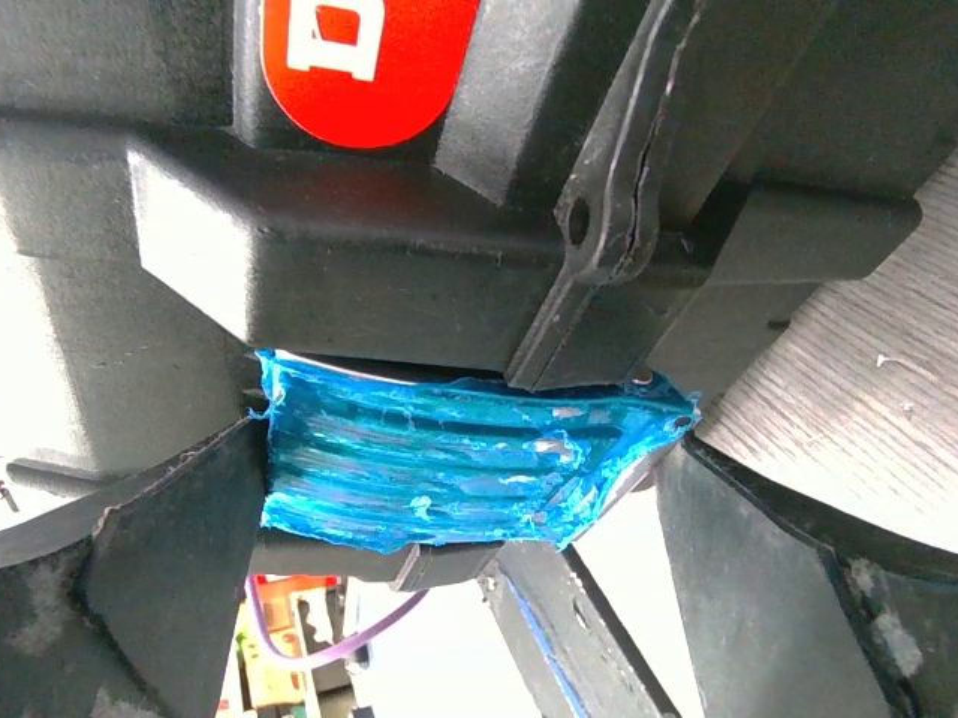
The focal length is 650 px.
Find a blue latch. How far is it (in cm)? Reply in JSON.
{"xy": [436, 449], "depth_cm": 12.6}
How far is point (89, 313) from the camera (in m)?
0.12
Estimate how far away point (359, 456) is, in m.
0.13
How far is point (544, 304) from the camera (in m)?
0.11
